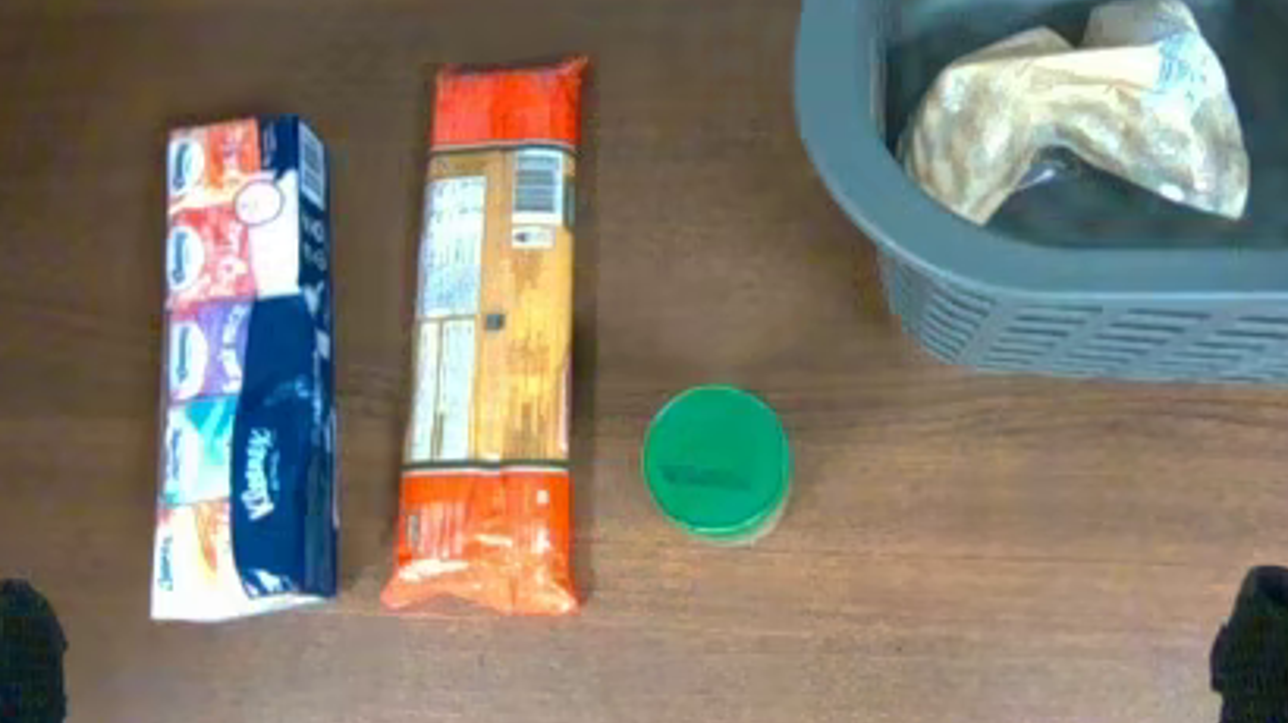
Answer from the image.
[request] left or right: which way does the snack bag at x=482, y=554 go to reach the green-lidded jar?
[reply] right
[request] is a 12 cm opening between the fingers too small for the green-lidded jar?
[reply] no
